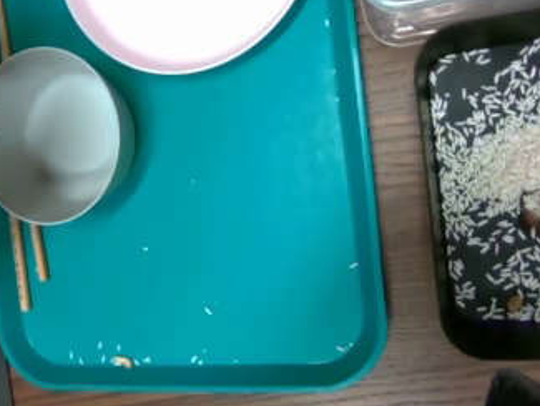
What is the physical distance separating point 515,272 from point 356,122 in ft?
0.431

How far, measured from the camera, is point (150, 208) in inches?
15.28

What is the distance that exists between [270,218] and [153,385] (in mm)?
152

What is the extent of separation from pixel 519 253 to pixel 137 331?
266 mm

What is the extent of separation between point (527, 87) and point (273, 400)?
0.856 feet

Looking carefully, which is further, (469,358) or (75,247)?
(75,247)

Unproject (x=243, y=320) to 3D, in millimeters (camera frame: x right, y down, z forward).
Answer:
(-19, 82, 381)

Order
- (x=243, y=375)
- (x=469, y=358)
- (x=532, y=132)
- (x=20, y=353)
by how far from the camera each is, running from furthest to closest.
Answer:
(x=20, y=353), (x=243, y=375), (x=469, y=358), (x=532, y=132)

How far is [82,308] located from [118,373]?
0.188 feet

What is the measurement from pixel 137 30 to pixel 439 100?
0.209 meters

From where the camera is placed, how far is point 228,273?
0.379 m

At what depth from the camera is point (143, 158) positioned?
1.264 ft

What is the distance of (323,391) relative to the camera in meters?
0.357

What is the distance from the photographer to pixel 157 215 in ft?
1.271

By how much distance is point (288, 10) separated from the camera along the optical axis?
35.2cm

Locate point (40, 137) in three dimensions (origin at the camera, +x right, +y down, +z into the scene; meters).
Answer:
(-0.176, -0.050, 0.400)

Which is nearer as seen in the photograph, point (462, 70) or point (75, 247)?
point (462, 70)

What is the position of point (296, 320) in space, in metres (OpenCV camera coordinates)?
(0.017, 0.080, 0.372)

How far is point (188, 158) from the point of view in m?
0.378

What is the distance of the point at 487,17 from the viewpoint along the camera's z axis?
0.310 m

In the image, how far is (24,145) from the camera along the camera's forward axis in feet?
1.298

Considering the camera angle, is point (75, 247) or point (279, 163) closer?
point (279, 163)

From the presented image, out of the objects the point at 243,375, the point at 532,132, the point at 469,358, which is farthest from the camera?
the point at 243,375
